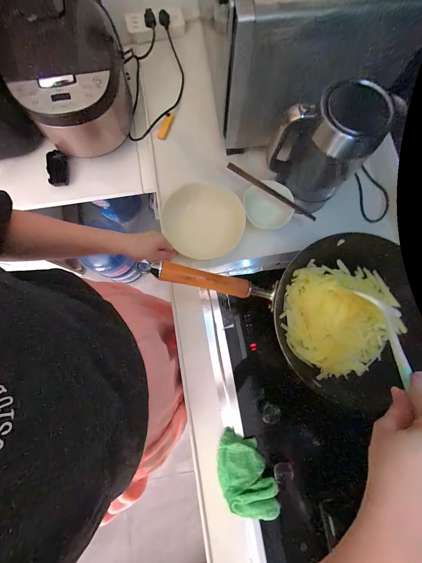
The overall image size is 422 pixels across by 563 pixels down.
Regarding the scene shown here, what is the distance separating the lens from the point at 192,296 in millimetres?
772

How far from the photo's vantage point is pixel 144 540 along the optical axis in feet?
3.280

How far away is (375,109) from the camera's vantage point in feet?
1.312

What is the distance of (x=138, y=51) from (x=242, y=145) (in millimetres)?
525

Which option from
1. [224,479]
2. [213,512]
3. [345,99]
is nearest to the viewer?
[345,99]

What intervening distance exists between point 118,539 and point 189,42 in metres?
1.979

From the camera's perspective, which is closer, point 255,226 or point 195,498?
point 255,226

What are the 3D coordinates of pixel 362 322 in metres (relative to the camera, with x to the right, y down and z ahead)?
(0.307, 0.084, 0.465)

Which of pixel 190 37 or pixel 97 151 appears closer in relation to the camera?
pixel 97 151

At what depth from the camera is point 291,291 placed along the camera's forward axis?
466 millimetres

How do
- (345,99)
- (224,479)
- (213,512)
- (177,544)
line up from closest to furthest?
(345,99) < (224,479) < (213,512) < (177,544)

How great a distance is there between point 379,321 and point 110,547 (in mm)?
1414

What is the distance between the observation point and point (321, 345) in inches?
17.73

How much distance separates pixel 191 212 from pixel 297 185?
26.1 cm

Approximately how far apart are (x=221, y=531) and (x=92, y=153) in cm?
103.7

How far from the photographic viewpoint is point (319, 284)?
467mm

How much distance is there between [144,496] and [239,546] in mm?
845

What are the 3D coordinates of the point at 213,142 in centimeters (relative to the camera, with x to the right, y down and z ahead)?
(0.6, -38.0, 62.5)

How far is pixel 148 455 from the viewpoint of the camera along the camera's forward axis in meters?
0.373

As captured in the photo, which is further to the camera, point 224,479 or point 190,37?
point 190,37

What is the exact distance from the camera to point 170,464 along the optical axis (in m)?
1.204

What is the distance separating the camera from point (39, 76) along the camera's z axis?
0.480m

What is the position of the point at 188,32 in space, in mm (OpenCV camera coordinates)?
(-73, -799, 734)
